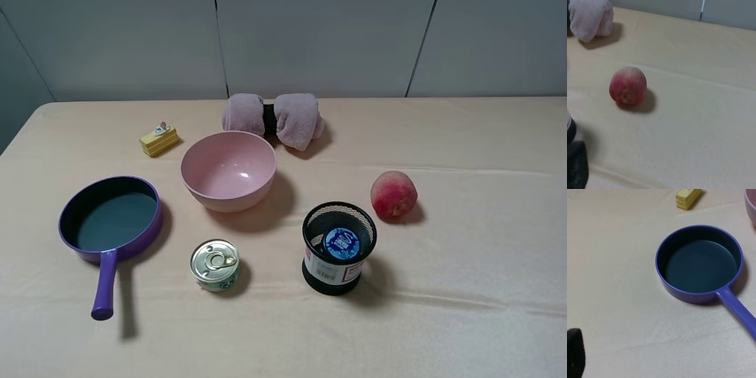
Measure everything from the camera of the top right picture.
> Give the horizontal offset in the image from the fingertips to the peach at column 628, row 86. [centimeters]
7.6 cm left
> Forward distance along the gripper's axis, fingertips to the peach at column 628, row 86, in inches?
~11.5 in
